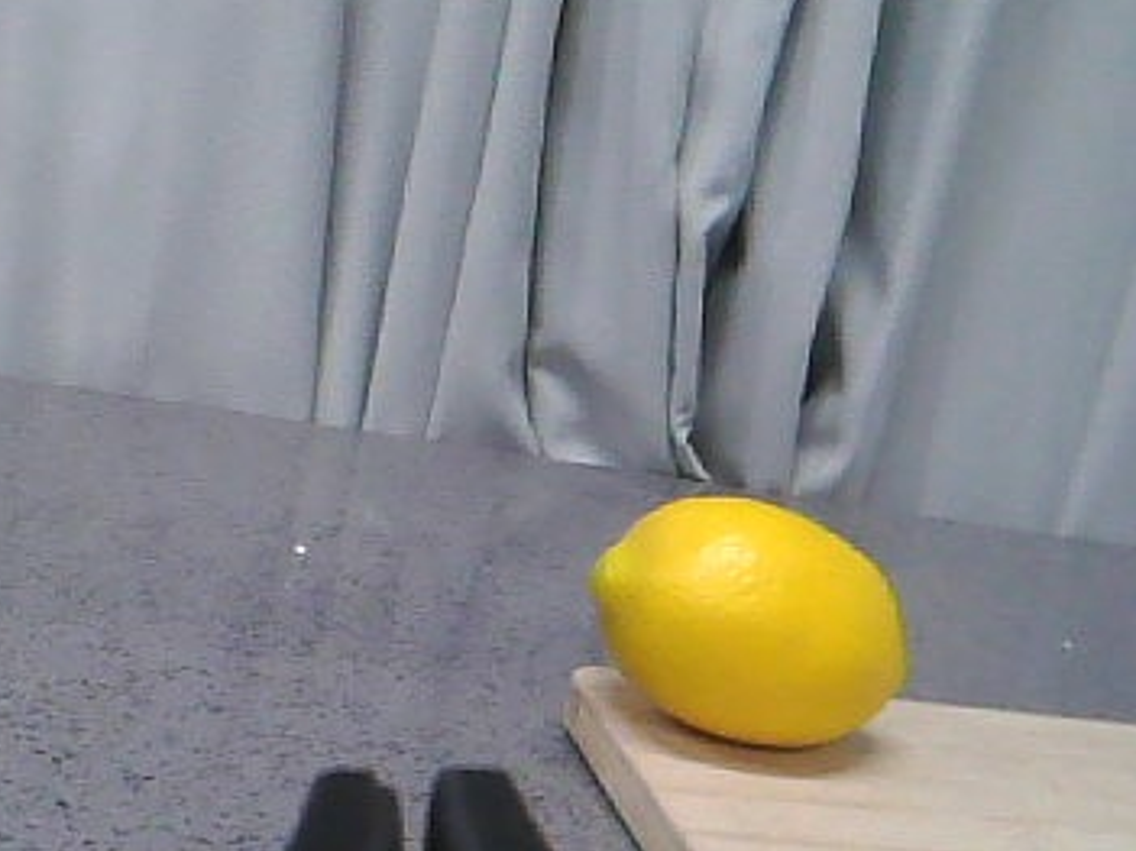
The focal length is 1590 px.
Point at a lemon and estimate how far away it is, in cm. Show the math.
Pixel: (755, 626)
Edges: (647, 515), (857, 726)
Span in the image = √((857 - 647)² + (726 - 515)²) = 298 px
True span ≈ 7.8 cm
Depth = focal length · true span / span in the image = 1590 · 7.8 / 298 = 41.6 cm
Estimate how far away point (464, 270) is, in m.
0.773
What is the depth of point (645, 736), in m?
0.432
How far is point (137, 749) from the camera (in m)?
0.409
